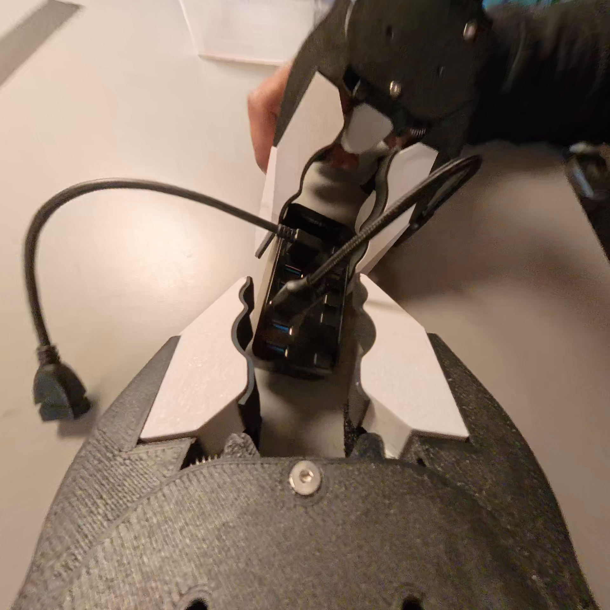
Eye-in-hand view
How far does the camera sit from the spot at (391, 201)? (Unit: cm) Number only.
15.4
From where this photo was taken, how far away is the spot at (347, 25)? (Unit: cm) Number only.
12.4
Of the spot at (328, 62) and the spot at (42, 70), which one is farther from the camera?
spot at (42, 70)
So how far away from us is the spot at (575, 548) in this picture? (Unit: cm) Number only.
13.5
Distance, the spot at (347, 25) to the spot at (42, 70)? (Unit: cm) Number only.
34.1
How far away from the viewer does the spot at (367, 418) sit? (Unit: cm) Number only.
7.2
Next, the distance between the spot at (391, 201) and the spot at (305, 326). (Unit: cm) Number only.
9.2
